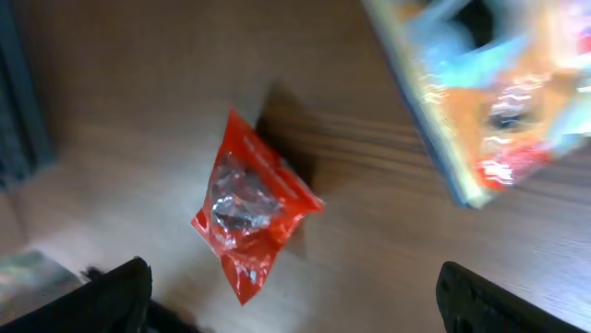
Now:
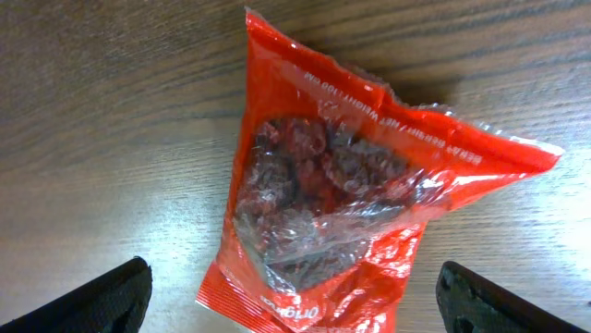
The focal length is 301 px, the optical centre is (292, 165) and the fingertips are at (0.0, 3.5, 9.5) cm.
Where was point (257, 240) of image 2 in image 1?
[213, 200]
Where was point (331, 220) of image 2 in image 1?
[241, 202]
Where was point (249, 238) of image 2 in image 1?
[212, 199]
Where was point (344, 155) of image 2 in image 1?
[247, 177]
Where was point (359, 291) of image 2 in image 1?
[257, 241]
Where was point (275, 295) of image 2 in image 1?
[216, 228]
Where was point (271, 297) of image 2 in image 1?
[215, 229]
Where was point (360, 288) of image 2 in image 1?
[258, 239]
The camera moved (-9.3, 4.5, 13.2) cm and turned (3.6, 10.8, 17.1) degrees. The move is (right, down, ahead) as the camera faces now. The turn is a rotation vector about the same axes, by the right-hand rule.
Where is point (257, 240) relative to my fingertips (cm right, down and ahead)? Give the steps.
In image 1: (213, 200)
Lens distortion: small
Corrected for the turn = (213, 200) rotated by (-3.6, -10.8, -17.1) degrees = (166, 255)
Parallax in x = 166 - 257 = -91 px
Pixels from centre = 166 - 292 = -126 px
Depth = (focal length * move right - pixels from centre * move ahead) / parallax = (301 * (-9.3) - (-126) * 13.2) / (-91) = (-2799.3 - (-1663.2)) / (-91) = -1136.1 / (-91) = 12.5 cm
Right of the camera = (x - centre x) * depth / focal length = (257 - 292) * 12.5 / 301 = -1.5 cm
Down from the camera = (y - centre y) * depth / focal length = (240 - 165) * 12.5 / 301 = 3.1 cm
From the fingertips = (right, down, depth) - fingertips = (-1.5, 3.1, 12.5) - (0.0, 3.5, 9.5) = (-1.5, -0.4, 3.0) cm
If I closed now, would that point be between the fingertips? no
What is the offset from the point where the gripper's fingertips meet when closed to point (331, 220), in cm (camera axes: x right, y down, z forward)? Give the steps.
In image 1: (241, 202)
Lens distortion: small
Corrected for the turn = (241, 202) rotated by (-3.6, -10.8, -17.1) degrees = (197, 246)
Parallax in x = 197 - 331 = -134 px
Pixels from centre = 197 - 292 = -95 px
Depth = (focal length * move right - pixels from centre * move ahead) / parallax = (301 * (-9.3) - (-95) * 13.2) / (-134) = (-2799.3 - (-1254)) / (-134) = -1545.3 / (-134) = 11.5 cm
Right of the camera = (x - centre x) * depth / focal length = (331 - 292) * 11.5 / 301 = 1.5 cm
Down from the camera = (y - centre y) * depth / focal length = (220 - 165) * 11.5 / 301 = 2.1 cm
From the fingertips = (right, down, depth) - fingertips = (1.5, 2.1, 11.5) - (0.0, 3.5, 9.5) = (1.5, -1.4, 2.0) cm
If I closed now, would that point be between the fingertips? no
